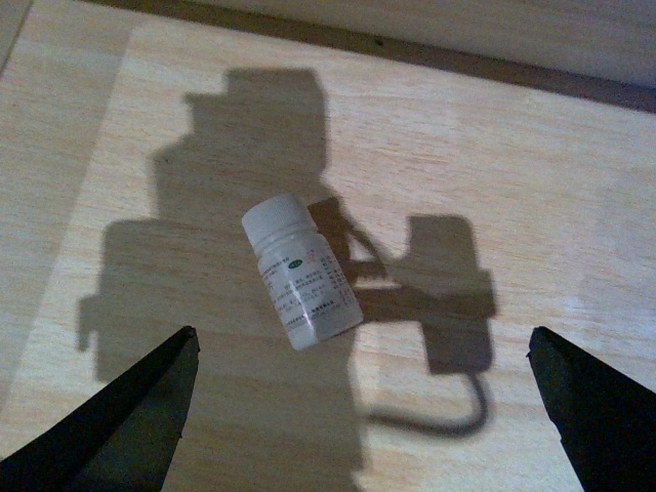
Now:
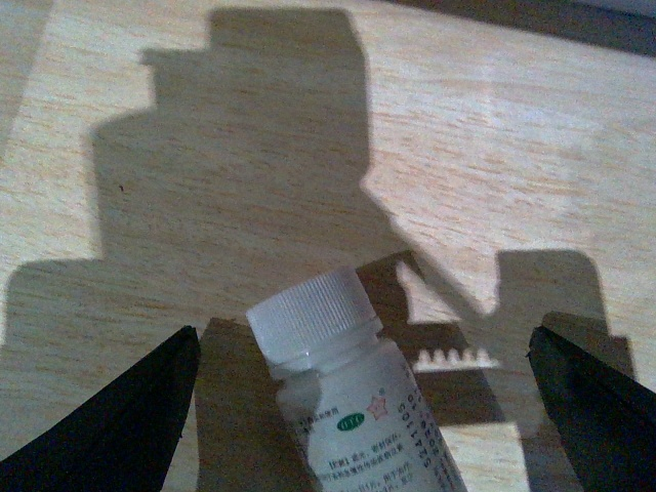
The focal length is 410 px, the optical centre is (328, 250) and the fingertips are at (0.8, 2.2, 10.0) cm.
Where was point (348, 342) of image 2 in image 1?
[294, 228]
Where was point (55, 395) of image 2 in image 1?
[129, 278]
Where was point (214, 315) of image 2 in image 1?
[224, 231]
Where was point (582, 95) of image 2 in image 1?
[449, 104]
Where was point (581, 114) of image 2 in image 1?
[448, 116]
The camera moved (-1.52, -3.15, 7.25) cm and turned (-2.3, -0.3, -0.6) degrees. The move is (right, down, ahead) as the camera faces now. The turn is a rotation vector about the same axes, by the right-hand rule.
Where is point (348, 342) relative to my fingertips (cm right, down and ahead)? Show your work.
Same point in image 1: (294, 228)
Lens distortion: small
With the camera's turn undone = (294, 228) rotated by (2.3, 0.3, 0.6) degrees = (296, 211)
Parallax in y = 211 - 342 = -131 px
Pixels from centre = 211 - 250 = -39 px
Depth = (focal length * move down - pixels from centre * move ahead) / parallax = (410 * (-3.15) - (-39) * 7.25) / (-131) = (-1291.5 - (-282.75)) / (-131) = -1008.75 / (-131) = 7.7 cm
Right of the camera = (x - centre x) * depth / focal length = (348 - 328) * 7.7 / 410 = 0.4 cm
Down from the camera = (y - centre y) * depth / focal length = (342 - 250) * 7.7 / 410 = 1.7 cm
From the fingertips = (right, down, depth) - fingertips = (0.4, 1.7, 7.7) - (0.8, 2.2, 10.0) = (-0.4, -0.5, -2.3) cm
Between the fingers? maybe
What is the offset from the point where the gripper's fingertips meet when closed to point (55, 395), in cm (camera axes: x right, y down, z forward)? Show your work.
Same point in image 1: (129, 278)
Lens distortion: small
With the camera's turn undone = (129, 278) rotated by (2.3, 0.3, 0.6) degrees = (132, 259)
Parallax in y = 259 - 395 = -136 px
Pixels from centre = 259 - 250 = 9 px
Depth = (focal length * move down - pixels from centre * move ahead) / parallax = (410 * (-3.15) - 9 * 7.25) / (-136) = (-1291.5 - 65.25) / (-136) = -1356.75 / (-136) = 10.0 cm
Right of the camera = (x - centre x) * depth / focal length = (55 - 328) * 10.0 / 410 = -6.7 cm
Down from the camera = (y - centre y) * depth / focal length = (395 - 250) * 10.0 / 410 = 3.5 cm
From the fingertips = (right, down, depth) - fingertips = (-6.7, 3.5, 10.0) - (0.8, 2.2, 10.0) = (-7.5, 1.3, 0.0) cm
Between the fingers? no
